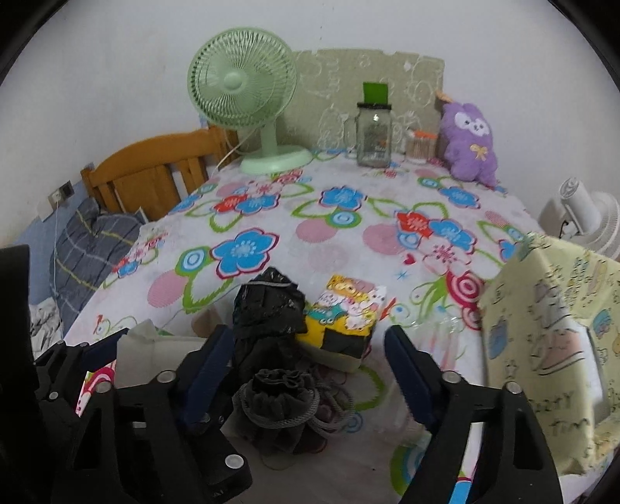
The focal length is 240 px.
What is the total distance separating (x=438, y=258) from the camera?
243mm

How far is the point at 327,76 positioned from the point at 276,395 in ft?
2.08

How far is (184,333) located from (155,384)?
0.15 meters

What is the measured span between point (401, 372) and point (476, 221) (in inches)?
12.69

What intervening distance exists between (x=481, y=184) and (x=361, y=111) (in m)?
0.30

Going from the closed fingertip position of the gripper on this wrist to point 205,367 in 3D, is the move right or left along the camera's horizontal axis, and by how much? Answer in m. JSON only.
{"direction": "left", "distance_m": 0.041}

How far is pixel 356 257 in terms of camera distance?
0.840 ft

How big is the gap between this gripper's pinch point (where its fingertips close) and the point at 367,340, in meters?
0.05

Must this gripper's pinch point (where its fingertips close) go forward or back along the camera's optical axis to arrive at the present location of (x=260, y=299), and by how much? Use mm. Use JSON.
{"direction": "forward", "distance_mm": 34}

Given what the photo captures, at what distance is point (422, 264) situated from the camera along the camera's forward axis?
9.41 inches

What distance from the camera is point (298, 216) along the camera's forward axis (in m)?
0.33

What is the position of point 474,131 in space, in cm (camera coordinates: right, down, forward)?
(36.0, -29.0, 36.0)

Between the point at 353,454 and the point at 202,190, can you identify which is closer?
the point at 353,454

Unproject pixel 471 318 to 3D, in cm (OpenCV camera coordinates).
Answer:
(15.2, 4.9, 18.1)

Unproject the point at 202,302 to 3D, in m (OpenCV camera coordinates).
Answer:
(-0.108, 0.037, 0.226)

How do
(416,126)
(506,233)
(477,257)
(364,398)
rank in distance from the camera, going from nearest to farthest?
(364,398), (477,257), (506,233), (416,126)

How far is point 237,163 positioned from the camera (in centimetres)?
55.7

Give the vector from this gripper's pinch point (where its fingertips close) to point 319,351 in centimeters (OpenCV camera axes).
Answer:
(0.7, 2.2, 2.6)

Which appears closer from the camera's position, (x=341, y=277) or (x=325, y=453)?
(x=325, y=453)

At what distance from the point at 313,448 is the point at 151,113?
936mm

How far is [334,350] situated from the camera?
15.2 cm

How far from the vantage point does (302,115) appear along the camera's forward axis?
1.749 ft

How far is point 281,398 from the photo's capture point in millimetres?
104

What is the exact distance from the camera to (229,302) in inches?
7.57

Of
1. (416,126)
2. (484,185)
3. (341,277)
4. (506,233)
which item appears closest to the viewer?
(341,277)

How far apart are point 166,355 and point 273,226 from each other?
0.22 m

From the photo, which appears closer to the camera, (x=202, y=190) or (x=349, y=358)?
(x=349, y=358)
